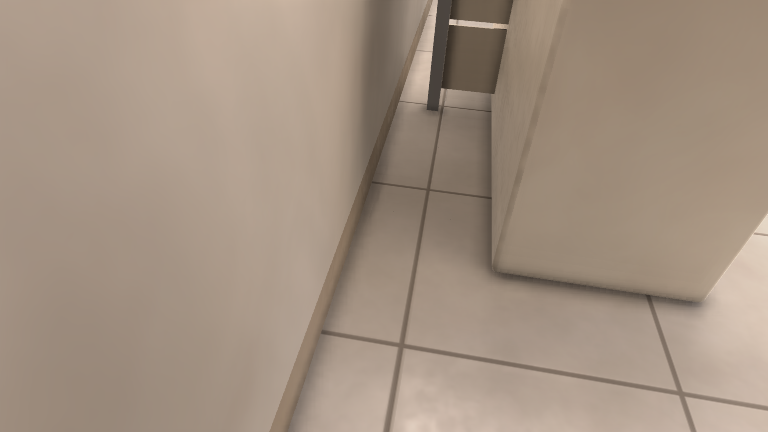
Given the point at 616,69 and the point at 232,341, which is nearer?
the point at 232,341

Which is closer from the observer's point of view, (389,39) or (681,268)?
(681,268)

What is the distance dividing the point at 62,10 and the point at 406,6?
126.8cm

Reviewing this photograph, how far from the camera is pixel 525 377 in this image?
2.473ft

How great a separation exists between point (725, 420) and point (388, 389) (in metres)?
0.515

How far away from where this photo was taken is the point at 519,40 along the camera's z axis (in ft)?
3.254

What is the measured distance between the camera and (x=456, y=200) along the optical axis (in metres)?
1.104

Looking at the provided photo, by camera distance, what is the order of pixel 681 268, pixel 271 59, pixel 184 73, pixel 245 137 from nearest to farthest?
pixel 184 73
pixel 245 137
pixel 271 59
pixel 681 268

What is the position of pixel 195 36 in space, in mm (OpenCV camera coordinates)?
(-121, -115, 299)

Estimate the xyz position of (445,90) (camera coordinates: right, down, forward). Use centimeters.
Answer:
(20.6, -42.0, 156.1)

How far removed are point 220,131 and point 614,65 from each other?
0.542 m

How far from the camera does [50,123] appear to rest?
0.654ft

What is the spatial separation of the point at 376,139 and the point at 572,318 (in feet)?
1.929

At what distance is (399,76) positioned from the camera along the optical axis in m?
1.408

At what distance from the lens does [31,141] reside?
191mm

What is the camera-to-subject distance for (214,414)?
16.16 inches

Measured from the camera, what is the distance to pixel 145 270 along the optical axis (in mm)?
281

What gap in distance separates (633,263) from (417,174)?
1.746 ft

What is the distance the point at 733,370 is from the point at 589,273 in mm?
266

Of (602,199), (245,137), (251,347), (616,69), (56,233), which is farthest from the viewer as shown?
(602,199)

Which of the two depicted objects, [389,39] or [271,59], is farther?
[389,39]

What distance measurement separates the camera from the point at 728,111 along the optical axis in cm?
64.9

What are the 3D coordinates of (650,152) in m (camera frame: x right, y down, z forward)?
(0.404, -0.096, 0.707)
